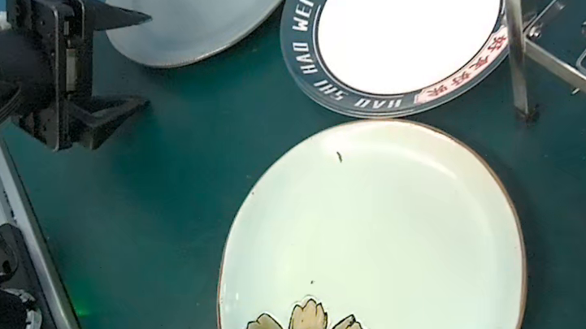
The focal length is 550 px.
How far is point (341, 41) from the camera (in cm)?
45.0
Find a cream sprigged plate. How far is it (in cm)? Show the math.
Position in the image: (371, 299)
Edges: (219, 287), (524, 287)
Apparent span = 524 - 219 = 305 px
Physical span ~ 20.2 cm
Distance = focal length * physical span / apparent span = 550 * 20.2 / 305 = 36.4 cm
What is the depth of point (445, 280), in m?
0.34
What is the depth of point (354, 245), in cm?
37.2
